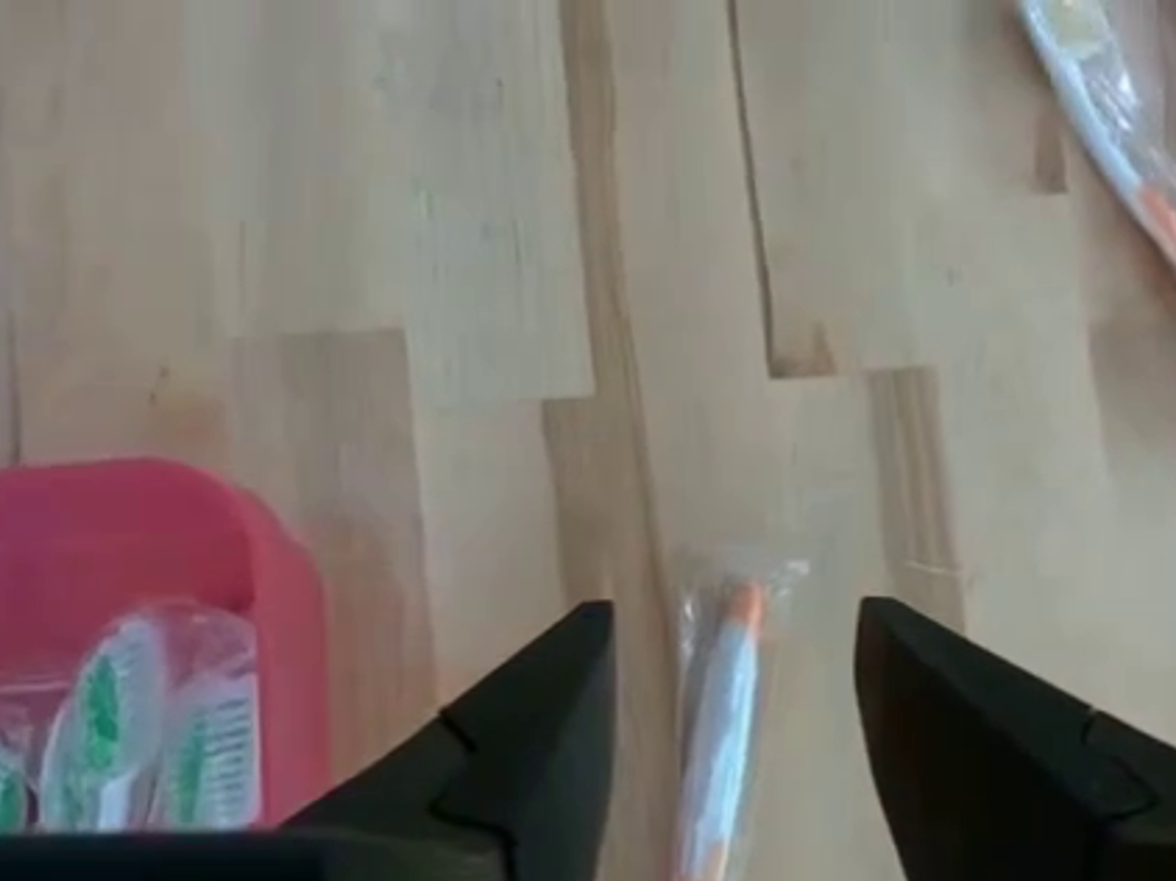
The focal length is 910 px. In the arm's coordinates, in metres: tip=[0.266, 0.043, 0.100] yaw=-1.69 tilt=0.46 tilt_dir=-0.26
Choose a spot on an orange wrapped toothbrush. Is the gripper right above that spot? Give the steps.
Orange wrapped toothbrush: at (714, 729)
Where the gripper would land: (681, 612)
Gap right in the picture ≈ 0.008 m
Gap up in the picture ≈ -0.027 m
Picture right, in the arm's axes = (cos(yaw), sin(yaw)) = (cos(-1.69), sin(-1.69)) = (-0.119, -0.993)
Picture up, in the arm's axes = (-sin(yaw), cos(yaw)) = (0.993, -0.119)
Move = gap right * picture right + gap up * picture up = 0.008 * (-0.119, -0.993) + (-0.027) * (0.993, -0.119) = (-0.028, -0.005) m
New position = tip + move = (0.266, 0.043) + (-0.028, -0.005) = (0.238, 0.038) m
Length of the move = sqrt((-0.028)^2 + (-0.005)^2) = 0.028 m
Lined up (within 0.02 m)? 0.028 >= 0.02, so no
